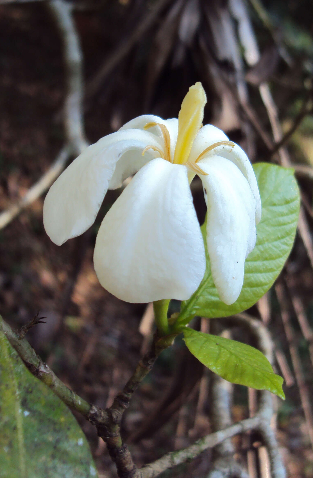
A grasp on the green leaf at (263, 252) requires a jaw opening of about 3.0 centimeters.
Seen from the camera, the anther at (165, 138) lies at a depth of 14.3 centimeters.
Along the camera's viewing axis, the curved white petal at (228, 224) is 12.6 centimeters out.
